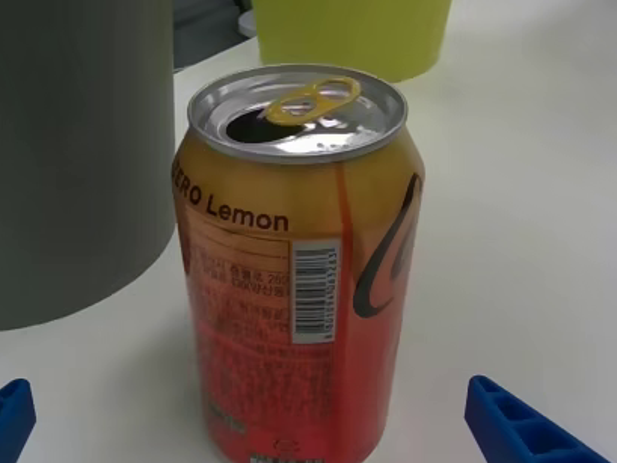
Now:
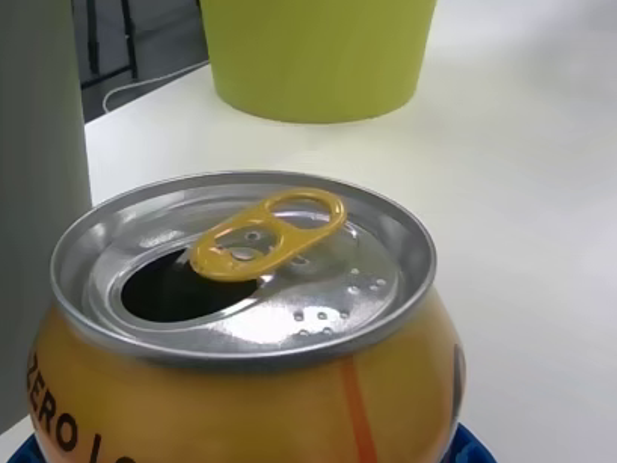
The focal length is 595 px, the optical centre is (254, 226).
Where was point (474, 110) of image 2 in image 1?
[487, 77]
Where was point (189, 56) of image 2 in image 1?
[223, 42]
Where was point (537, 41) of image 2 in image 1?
[551, 21]
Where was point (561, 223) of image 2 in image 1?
[553, 164]
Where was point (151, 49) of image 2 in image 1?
[185, 36]
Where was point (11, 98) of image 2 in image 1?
[135, 30]
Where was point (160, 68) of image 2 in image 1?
[194, 55]
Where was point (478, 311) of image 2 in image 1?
[477, 223]
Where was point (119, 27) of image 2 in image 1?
hidden
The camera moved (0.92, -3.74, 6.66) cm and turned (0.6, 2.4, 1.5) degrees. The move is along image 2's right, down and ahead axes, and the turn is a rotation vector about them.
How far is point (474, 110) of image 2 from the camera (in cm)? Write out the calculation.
Same point in image 1: (487, 77)
Lens distortion: small
Corrected for the turn = (487, 77) rotated by (-0.6, -2.4, -1.5) degrees = (454, 80)
Parallax in y = 80 - 110 = -30 px
Pixels from centre = 80 - 226 = -146 px
Depth = (focal length * move down - pixels from centre * move ahead) / parallax = (595 * (-3.74) - (-146) * 6.66) / (-30) = (-2225.3 - (-972.36)) / (-30) = -1252.94 / (-30) = 41.8 cm
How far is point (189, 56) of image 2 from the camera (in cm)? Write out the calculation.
Same point in image 1: (223, 42)
Lens distortion: small
Corrected for the turn = (223, 42) rotated by (-0.6, -2.4, -1.5) degrees = (193, 49)
Parallax in y = 49 - 56 = -7 px, too small to triangulate
Depth ≈ 262.7 cm
